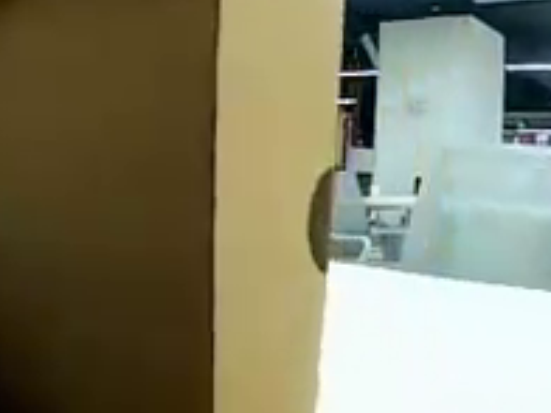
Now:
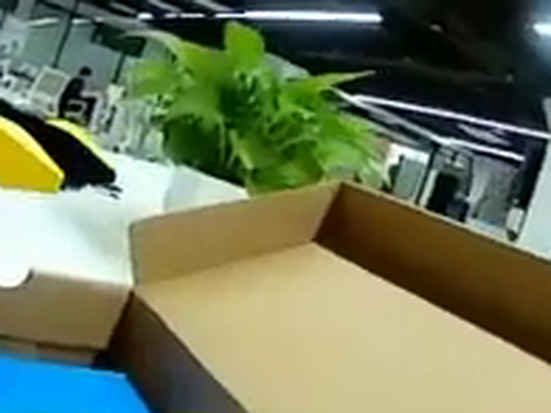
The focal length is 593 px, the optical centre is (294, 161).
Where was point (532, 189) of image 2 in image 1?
[373, 126]
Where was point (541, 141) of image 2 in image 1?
[369, 79]
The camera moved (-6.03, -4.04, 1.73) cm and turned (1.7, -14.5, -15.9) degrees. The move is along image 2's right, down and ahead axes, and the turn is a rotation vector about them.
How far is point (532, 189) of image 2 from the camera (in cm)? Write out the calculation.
Match in image 1: (373, 126)
Lens distortion: too large to triangulate
Depth by eye ≈ 512.3 cm
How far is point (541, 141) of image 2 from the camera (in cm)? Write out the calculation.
Match in image 1: (369, 79)
Lens distortion: too large to triangulate
Depth by eye ≈ 515.0 cm
